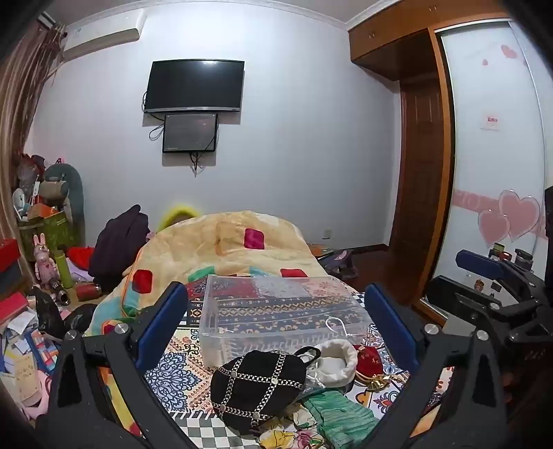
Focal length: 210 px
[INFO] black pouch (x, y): column 259, row 383
